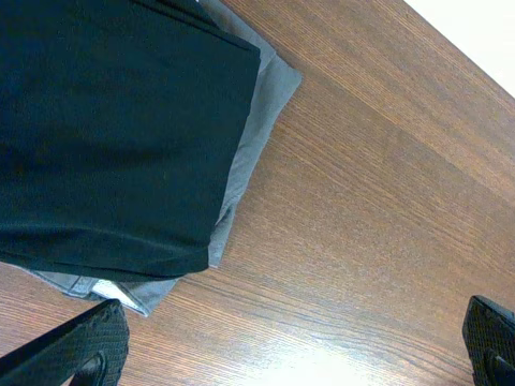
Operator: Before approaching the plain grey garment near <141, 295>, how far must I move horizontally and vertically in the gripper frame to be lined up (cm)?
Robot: To center the plain grey garment near <141, 295> on the tool axis, the gripper moves 13.0 cm to the left and 13.0 cm down.
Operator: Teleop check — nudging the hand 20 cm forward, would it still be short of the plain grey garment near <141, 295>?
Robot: no
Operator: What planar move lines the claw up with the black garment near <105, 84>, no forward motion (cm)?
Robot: It needs 12.4 cm to the left and 3.7 cm up.
